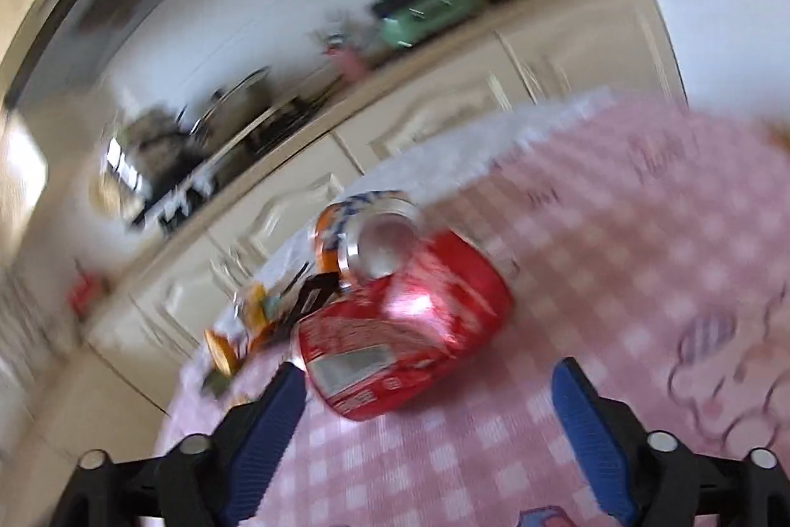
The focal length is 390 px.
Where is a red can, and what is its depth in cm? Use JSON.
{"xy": [371, 350], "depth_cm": 16.2}
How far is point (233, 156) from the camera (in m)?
1.035
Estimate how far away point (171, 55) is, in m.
1.060
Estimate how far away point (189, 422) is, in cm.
28.9
